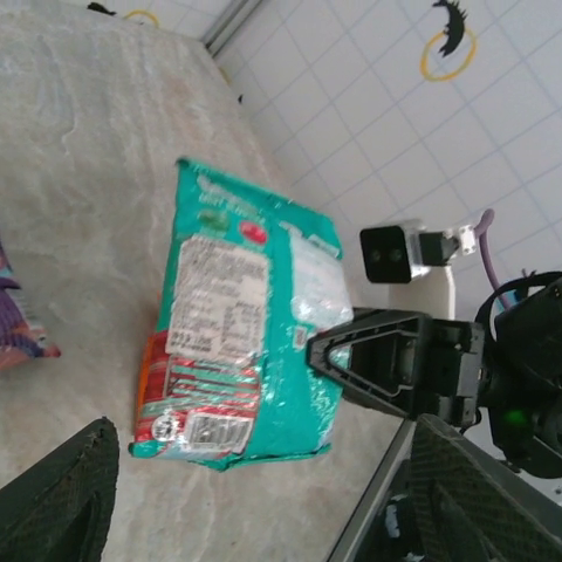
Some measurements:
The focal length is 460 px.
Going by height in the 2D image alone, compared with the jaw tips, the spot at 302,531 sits lower.
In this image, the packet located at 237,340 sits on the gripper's left.
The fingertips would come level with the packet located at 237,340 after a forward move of 11.8 cm.
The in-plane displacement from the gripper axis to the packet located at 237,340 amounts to 1.2 cm to the left and 5.6 cm down.
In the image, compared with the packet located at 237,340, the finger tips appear lower.
